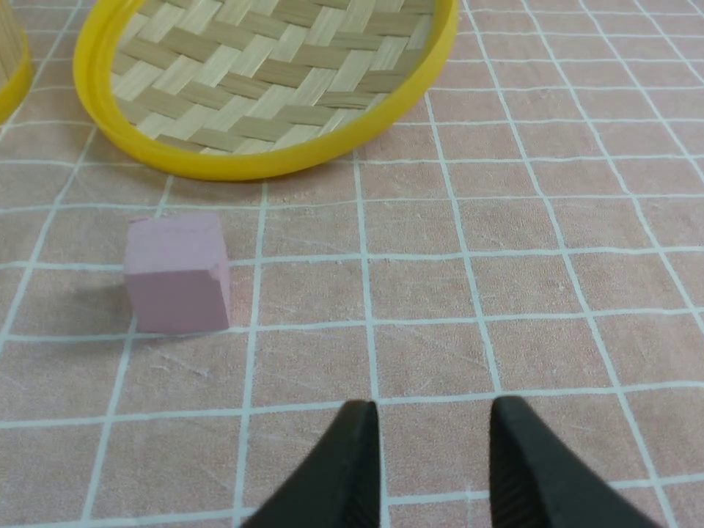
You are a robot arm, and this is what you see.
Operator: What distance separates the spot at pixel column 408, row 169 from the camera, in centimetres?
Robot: 35.7 centimetres.
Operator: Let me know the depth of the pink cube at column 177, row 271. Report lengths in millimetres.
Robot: 254 millimetres.
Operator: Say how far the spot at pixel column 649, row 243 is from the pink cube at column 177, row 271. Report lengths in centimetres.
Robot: 21.5 centimetres.
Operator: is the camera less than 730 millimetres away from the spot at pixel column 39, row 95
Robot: Yes.
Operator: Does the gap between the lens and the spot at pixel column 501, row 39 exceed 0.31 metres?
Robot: Yes.
